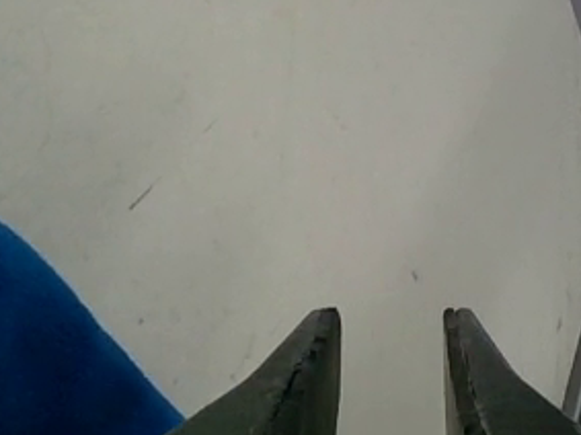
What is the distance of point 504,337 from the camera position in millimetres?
389

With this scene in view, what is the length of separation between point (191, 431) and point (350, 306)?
19.6 centimetres

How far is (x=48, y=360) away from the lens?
154 millimetres

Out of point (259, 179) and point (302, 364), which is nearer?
point (302, 364)

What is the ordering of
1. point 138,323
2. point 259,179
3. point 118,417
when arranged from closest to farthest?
1. point 118,417
2. point 138,323
3. point 259,179

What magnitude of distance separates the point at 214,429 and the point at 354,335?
0.647 feet

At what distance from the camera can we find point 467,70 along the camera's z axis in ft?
1.26

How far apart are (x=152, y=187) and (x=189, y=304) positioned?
0.03 metres

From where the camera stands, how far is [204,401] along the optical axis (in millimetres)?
227

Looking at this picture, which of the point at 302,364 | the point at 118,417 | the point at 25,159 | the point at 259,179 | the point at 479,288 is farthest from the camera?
the point at 479,288

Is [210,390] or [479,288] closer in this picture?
[210,390]

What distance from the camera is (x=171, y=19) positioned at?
0.761 feet

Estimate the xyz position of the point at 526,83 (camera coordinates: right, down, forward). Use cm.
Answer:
(13.7, -7.8, 44.9)

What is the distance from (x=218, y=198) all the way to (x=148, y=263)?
32 mm

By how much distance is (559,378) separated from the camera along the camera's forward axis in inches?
17.55

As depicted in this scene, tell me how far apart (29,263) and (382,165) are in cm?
18.2

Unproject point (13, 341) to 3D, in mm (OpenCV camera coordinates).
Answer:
(-47, 21, 149)

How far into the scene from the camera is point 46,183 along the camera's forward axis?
0.20 meters

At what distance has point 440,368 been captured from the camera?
0.33 m

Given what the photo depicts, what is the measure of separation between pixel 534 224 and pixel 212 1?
25.8 cm

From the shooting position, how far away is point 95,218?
0.675 feet

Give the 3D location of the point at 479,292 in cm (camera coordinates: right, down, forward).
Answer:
(8.9, 3.5, 37.0)

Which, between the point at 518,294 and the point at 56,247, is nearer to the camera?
the point at 56,247
